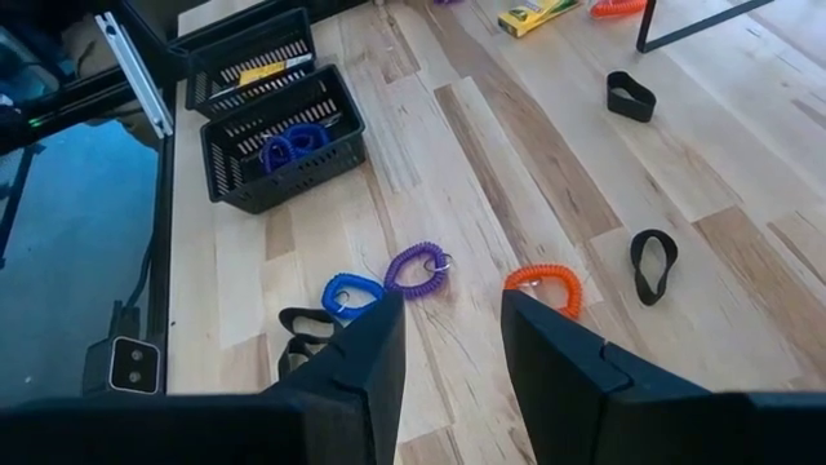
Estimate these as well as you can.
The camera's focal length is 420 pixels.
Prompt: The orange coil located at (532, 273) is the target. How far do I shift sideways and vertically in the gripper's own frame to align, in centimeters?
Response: Move the gripper 7.5 centimeters right and 8.7 centimeters down.

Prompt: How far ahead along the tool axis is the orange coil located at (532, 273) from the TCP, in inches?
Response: It's 7.8 inches.

